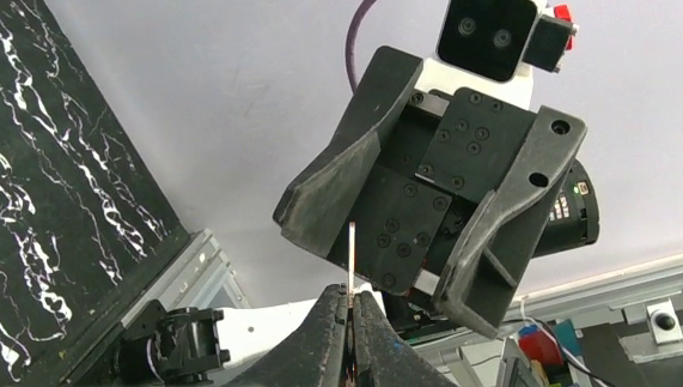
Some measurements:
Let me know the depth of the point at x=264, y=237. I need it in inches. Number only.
34.0
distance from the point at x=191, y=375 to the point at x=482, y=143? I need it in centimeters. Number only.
45.2
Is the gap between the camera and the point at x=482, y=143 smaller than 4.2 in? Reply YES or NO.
NO
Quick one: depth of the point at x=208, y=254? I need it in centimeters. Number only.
86.0
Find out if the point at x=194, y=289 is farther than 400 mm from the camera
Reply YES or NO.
YES
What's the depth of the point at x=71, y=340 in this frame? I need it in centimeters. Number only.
57.4
